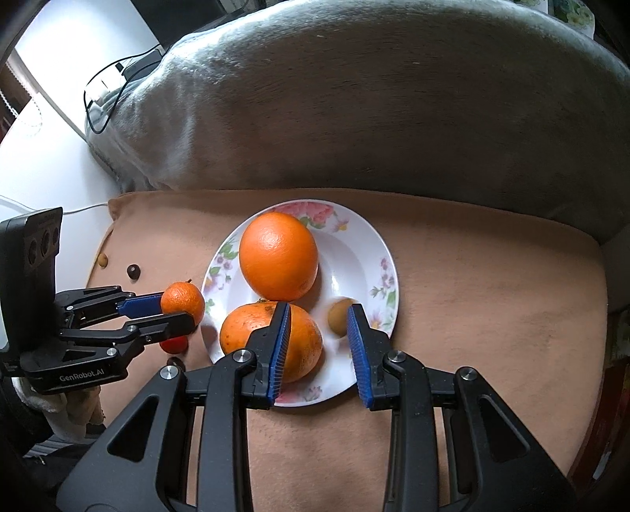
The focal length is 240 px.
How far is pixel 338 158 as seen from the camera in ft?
0.636

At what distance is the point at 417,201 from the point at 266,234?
0.135 m

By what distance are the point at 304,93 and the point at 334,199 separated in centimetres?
11.1

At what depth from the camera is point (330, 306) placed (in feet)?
0.652

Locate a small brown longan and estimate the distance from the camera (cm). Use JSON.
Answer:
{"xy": [338, 321], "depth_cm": 17.2}

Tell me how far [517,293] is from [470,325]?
0.176 ft

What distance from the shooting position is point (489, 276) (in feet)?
0.541

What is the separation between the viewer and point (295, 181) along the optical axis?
23.6 centimetres

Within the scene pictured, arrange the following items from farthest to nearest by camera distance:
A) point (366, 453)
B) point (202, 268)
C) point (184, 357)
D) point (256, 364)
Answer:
point (202, 268) > point (184, 357) > point (366, 453) > point (256, 364)

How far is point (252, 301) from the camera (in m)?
0.224

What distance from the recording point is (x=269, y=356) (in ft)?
0.264

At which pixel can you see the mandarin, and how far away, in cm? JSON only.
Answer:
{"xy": [181, 301], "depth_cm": 15.5}

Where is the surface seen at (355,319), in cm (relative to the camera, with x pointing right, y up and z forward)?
(1.8, -3.2, 10.6)

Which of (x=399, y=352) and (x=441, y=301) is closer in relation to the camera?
(x=399, y=352)

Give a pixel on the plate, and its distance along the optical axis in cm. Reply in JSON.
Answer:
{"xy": [377, 252], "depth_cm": 18.4}

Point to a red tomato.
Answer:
(173, 344)

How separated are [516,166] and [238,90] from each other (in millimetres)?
214

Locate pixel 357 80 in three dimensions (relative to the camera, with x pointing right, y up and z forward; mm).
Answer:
(25, 104, 122)

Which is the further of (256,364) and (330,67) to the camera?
(330,67)

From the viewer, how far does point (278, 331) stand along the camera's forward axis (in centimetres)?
9.7

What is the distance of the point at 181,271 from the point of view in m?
0.279
